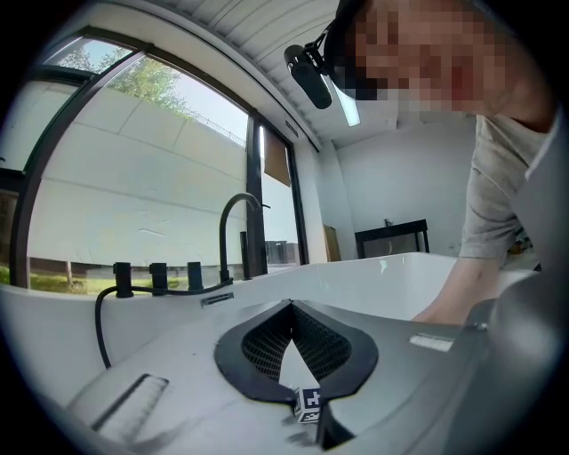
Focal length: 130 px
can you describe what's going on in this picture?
a fisheye view from a gripper shows a person leaning over a white tub with dark fittings, beside large windows in a bright room.

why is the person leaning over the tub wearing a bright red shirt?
the shirt is actually a light grey or whitish colour, not bright red.

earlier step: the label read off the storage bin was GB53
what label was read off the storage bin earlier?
it was GB53

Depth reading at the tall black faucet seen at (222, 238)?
1.4 ft.

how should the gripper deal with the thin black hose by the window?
take hold of it gently and lift it slowly, without yanking, so it doesn't pull on its fitting.

